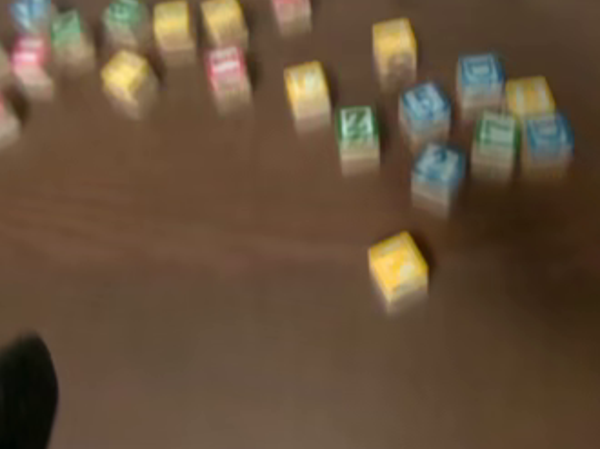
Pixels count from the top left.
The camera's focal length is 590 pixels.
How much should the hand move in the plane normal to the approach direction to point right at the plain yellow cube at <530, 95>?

Right 14.2 centimetres; down 7.2 centimetres

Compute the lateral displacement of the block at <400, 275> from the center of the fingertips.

Right 4.0 centimetres

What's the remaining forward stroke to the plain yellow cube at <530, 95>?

About 34.7 centimetres

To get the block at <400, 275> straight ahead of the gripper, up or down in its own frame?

Down

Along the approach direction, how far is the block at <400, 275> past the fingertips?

About 24.1 centimetres

